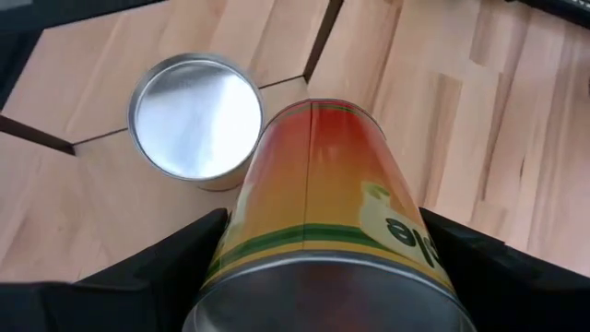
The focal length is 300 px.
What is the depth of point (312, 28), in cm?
32.5
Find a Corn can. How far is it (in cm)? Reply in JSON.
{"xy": [326, 266], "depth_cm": 6.0}
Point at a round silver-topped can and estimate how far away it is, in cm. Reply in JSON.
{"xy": [195, 105], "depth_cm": 15.2}
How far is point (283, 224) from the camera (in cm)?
6.9
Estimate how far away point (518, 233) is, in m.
0.325
